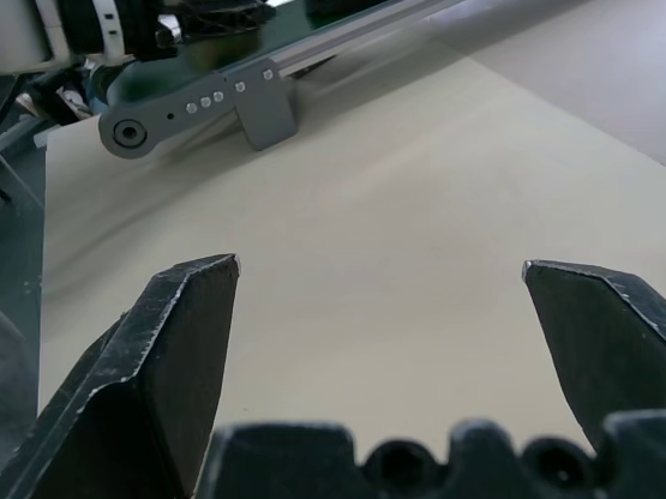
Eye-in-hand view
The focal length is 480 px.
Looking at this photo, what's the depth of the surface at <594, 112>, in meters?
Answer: 0.324 meters
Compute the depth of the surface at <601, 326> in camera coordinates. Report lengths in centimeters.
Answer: 7.5 centimeters
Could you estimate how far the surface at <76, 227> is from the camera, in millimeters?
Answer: 380 millimeters
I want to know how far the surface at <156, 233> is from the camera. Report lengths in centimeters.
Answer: 35.4 centimeters
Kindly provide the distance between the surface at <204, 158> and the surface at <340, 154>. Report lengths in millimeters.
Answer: 122 millimeters
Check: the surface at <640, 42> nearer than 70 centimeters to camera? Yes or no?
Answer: yes
